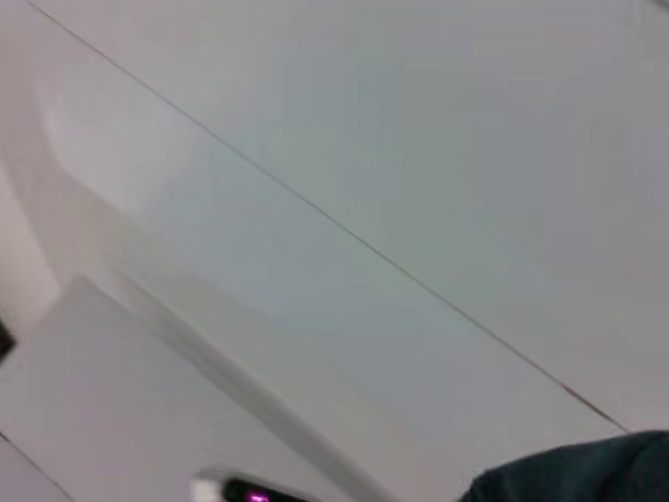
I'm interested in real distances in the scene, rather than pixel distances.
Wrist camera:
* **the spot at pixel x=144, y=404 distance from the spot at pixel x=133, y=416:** 3.2 cm
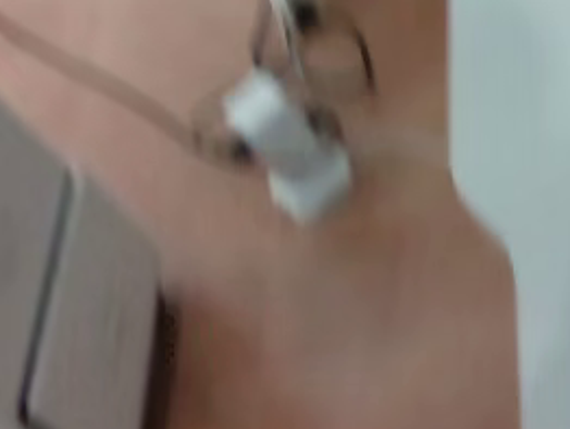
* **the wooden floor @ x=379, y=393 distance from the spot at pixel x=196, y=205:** 45.3 cm
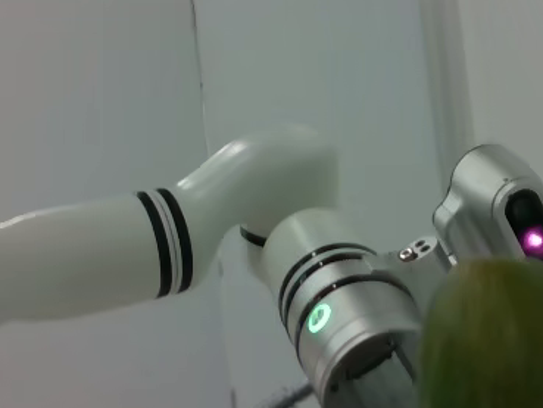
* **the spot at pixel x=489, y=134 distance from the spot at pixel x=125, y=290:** 84.8 cm
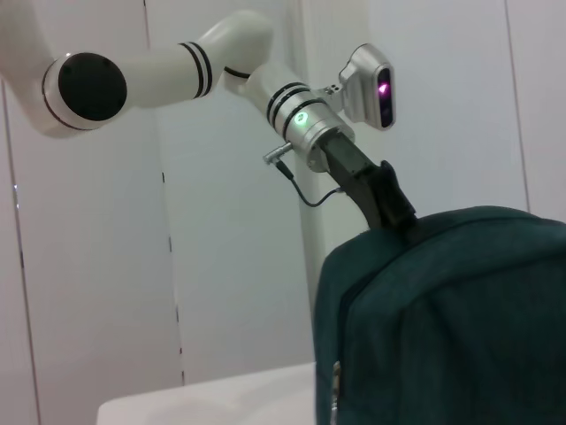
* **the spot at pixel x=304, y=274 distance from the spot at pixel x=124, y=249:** 49.9 cm
